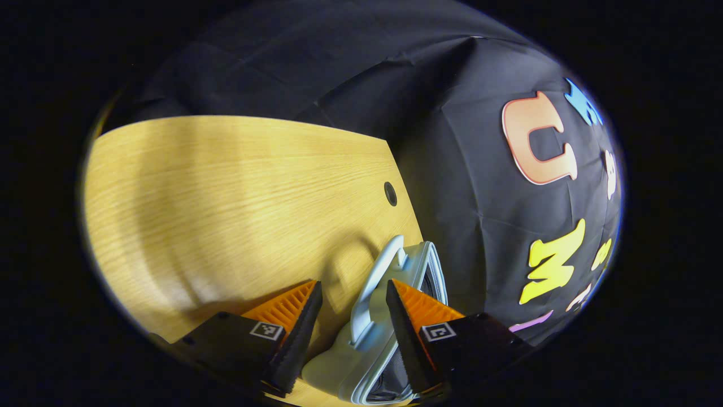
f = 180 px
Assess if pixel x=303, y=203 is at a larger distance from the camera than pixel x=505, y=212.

Nope.

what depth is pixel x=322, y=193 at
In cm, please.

About 17.7 centimeters.

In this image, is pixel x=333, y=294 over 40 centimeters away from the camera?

Nope.

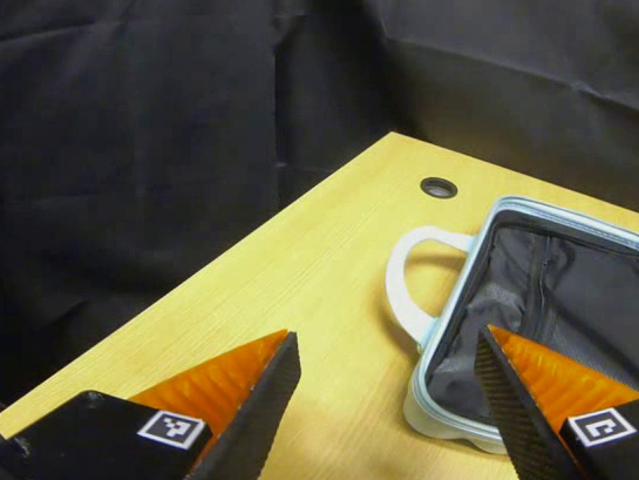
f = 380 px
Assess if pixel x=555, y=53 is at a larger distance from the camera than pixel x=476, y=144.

Nope.

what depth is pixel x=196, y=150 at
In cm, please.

About 60.1 centimeters.

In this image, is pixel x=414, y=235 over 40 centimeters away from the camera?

Nope.

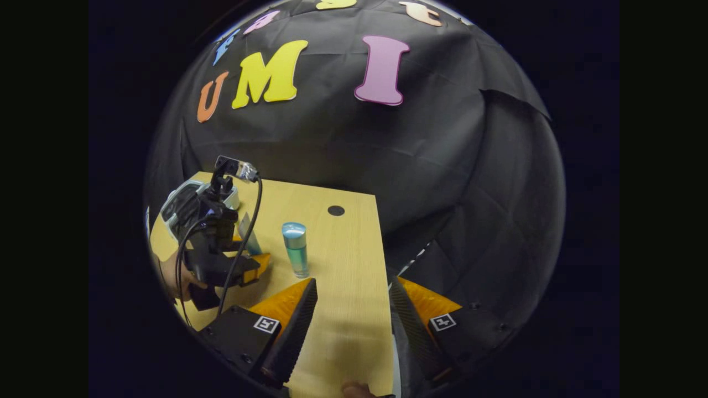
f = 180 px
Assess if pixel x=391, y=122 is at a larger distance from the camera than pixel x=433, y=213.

Nope.

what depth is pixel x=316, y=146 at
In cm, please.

About 65.0 centimeters.

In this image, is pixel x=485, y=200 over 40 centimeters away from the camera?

Yep.

